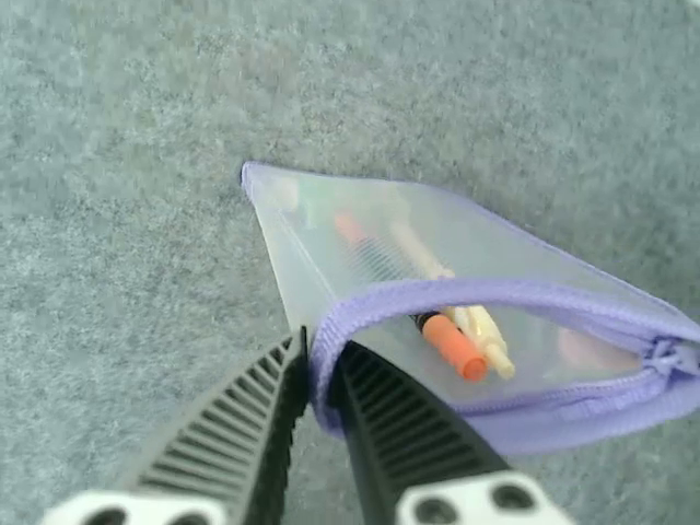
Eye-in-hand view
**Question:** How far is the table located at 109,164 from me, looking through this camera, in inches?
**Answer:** about 11.4 inches

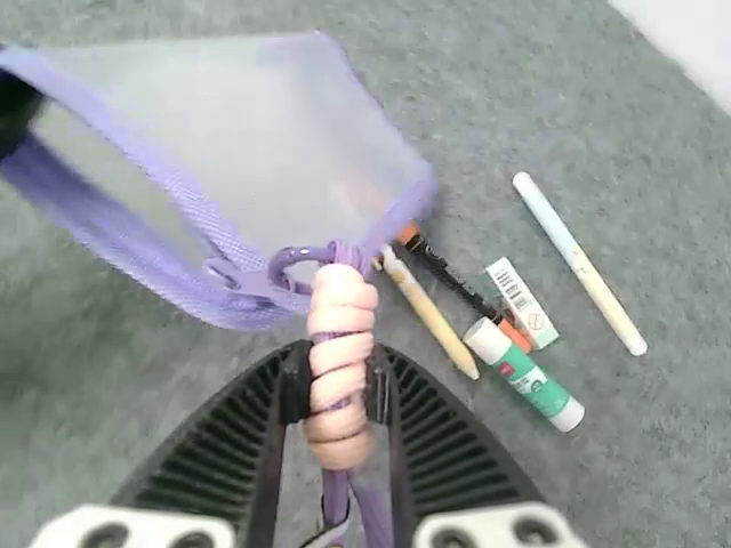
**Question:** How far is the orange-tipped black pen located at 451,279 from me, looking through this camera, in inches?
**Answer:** about 12.5 inches

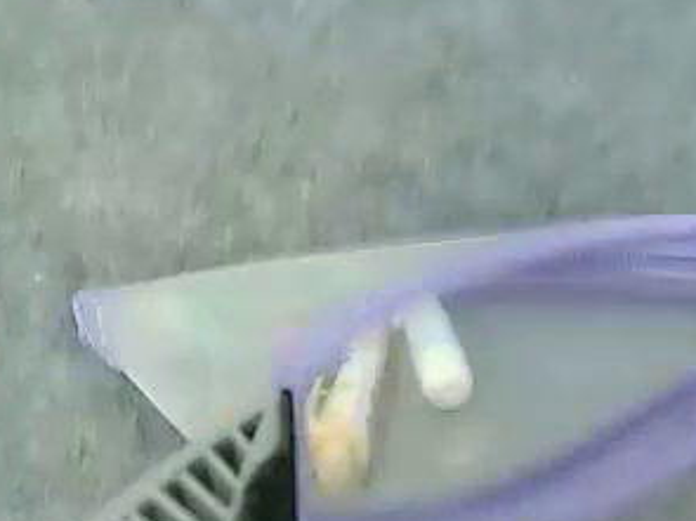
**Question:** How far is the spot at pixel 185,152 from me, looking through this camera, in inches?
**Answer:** about 14.6 inches

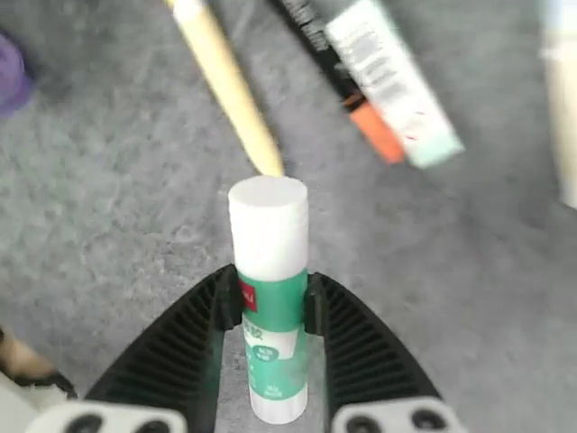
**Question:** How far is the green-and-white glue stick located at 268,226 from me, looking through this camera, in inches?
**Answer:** about 4.3 inches

